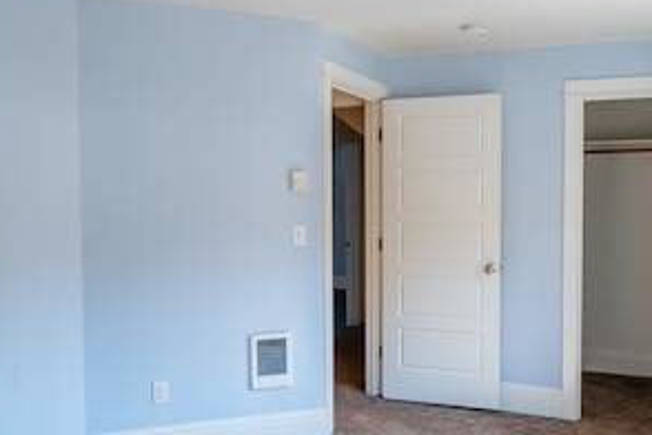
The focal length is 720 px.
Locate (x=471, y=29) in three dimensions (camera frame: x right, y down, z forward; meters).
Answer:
(0.83, -1.06, 4.04)

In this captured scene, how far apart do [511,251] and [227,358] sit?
186cm

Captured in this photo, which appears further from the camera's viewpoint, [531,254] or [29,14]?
[531,254]

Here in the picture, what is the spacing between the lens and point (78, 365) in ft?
12.3

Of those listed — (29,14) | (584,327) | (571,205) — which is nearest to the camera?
(29,14)

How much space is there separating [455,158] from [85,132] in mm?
2164

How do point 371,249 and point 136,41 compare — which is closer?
point 136,41

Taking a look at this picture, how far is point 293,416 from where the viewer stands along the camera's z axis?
13.2 ft

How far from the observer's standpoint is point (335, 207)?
27.0ft

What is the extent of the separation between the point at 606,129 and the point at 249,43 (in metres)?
2.99

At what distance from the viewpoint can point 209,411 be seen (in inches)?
154

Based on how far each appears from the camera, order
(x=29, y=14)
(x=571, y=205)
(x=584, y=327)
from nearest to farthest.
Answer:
(x=29, y=14)
(x=571, y=205)
(x=584, y=327)

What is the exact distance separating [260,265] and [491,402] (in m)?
1.77

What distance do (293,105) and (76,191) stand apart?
120cm

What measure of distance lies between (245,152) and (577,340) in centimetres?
230

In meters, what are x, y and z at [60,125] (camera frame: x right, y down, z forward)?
(-1.25, -0.44, 3.64)

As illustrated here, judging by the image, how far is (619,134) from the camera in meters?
5.42

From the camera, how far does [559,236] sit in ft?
14.2

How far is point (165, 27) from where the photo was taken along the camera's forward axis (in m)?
3.82

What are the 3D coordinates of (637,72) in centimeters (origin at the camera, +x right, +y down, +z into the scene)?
(186, -86, 413)

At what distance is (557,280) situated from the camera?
435cm

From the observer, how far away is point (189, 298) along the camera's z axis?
3.86 metres
